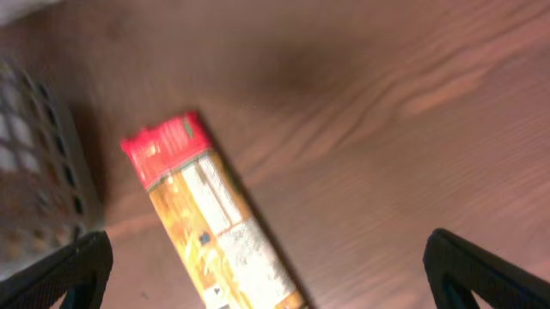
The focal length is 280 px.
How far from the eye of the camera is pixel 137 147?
0.301 m

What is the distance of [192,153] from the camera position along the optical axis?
29.0cm

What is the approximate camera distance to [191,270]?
0.277m

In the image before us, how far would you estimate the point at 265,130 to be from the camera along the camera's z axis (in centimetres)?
32.1

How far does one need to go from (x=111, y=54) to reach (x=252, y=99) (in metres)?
0.199

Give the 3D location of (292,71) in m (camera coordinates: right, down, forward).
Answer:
(0.024, -0.097, 0.331)

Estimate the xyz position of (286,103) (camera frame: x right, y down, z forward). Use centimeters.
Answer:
(1.7, -5.8, 32.5)

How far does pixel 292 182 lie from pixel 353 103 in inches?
4.47

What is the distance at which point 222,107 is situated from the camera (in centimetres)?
33.2

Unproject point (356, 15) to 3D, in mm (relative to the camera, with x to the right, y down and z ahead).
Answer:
(102, -168, 337)

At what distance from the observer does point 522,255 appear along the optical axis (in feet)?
0.895

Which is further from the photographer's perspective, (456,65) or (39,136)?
(456,65)

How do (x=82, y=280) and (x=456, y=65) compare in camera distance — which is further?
(x=456, y=65)

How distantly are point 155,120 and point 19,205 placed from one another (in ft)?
0.521

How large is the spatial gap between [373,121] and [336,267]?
0.532 feet

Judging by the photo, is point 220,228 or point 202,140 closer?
point 220,228

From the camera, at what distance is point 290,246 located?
29.5 centimetres

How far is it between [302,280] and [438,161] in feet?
0.628

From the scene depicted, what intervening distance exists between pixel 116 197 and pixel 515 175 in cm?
43.6

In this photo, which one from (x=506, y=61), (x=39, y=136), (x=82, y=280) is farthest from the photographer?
(x=506, y=61)

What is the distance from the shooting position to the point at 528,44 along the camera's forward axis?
12.20 inches

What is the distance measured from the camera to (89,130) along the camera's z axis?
34.2cm

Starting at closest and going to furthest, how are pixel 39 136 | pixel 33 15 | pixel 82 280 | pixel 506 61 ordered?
1. pixel 82 280
2. pixel 39 136
3. pixel 506 61
4. pixel 33 15
